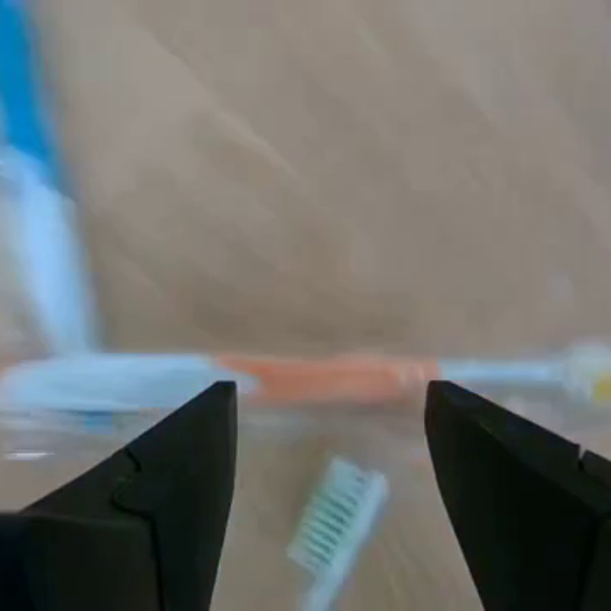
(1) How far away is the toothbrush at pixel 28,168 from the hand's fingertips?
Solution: The toothbrush at pixel 28,168 is 9.4 cm away.
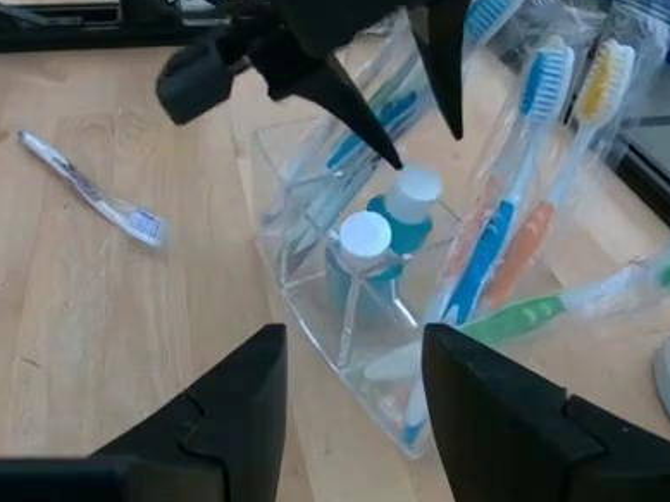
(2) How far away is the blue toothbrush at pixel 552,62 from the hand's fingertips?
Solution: The blue toothbrush at pixel 552,62 is 16.8 cm away.
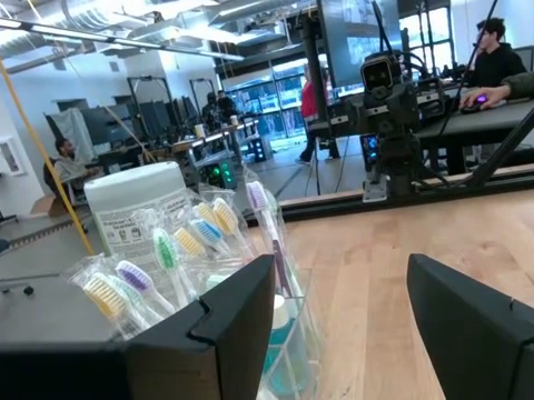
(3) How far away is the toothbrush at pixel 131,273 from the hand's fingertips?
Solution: The toothbrush at pixel 131,273 is 21.7 cm away.
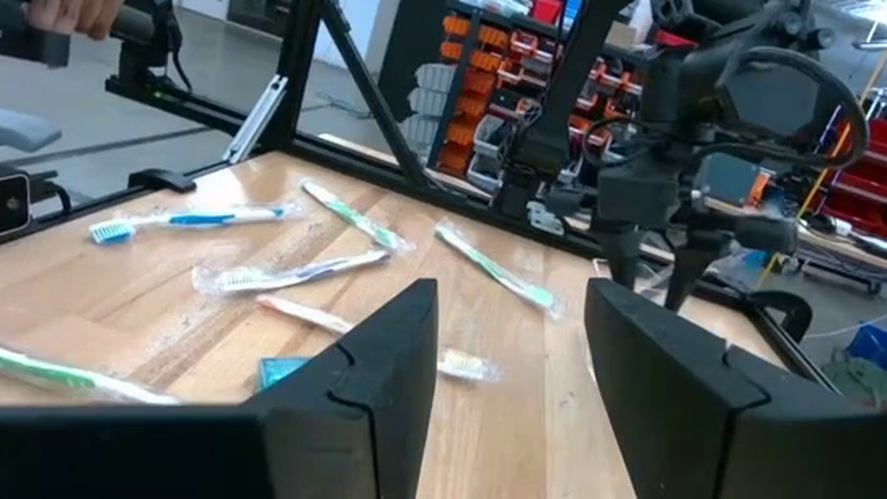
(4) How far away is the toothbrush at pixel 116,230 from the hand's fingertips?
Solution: The toothbrush at pixel 116,230 is 43.2 cm away.
